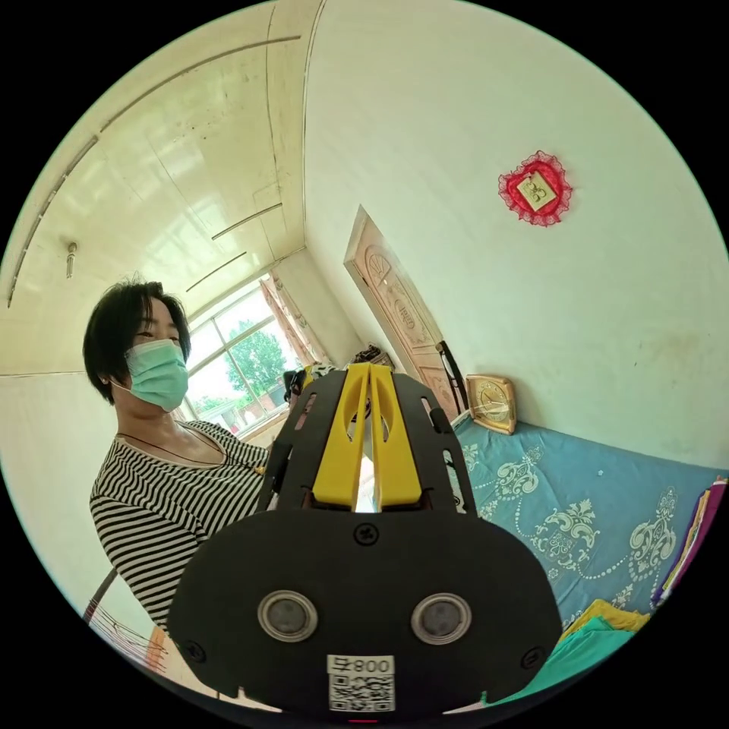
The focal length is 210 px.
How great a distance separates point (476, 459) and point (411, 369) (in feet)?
5.636

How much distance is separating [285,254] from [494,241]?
4.300 m

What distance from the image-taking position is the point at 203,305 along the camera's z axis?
3.575 m

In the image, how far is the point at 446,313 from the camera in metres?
1.401

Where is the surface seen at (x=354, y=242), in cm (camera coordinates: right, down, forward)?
(-14.0, -151.7, 224.4)

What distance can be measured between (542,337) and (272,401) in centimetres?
424.7

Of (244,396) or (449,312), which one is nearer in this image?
(449,312)

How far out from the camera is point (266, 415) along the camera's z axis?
393.6 centimetres

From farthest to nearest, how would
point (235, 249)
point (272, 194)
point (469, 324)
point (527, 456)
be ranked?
point (235, 249)
point (272, 194)
point (469, 324)
point (527, 456)

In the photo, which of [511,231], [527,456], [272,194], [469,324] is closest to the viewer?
[511,231]

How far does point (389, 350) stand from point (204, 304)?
12.906 feet

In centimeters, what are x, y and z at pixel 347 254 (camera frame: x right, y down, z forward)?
(-24.0, -150.3, 248.6)

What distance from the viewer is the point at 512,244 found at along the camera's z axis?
69.2 cm

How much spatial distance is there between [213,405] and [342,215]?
4288mm

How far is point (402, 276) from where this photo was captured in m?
1.823

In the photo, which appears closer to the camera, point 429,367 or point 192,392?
point 429,367

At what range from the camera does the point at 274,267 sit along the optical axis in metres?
3.896

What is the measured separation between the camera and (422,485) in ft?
0.202

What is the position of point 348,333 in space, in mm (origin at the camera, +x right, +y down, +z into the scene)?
(-327, -711, 3991)

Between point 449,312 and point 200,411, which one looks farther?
point 200,411

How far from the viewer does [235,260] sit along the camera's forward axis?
10.076ft

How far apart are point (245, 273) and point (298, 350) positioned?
1.994 meters

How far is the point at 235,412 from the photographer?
3883 mm
